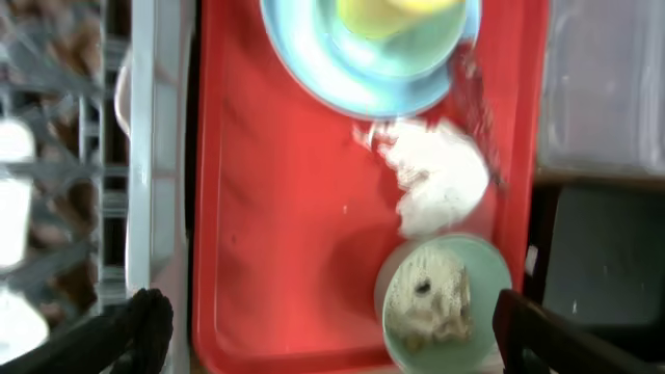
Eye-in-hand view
Q1. Side of the green bowl seen at column 451, row 357 with respect to the end effector: left or right?
A1. Right

Q2. Camera distance of the green bowl seen at column 451, row 357?
A2. About 11.9 inches

Q3. Report the green bowl seen at column 451, row 357's offset above or below the gripper's aim line in the end effector's frame.
A3. Down 7.8 inches

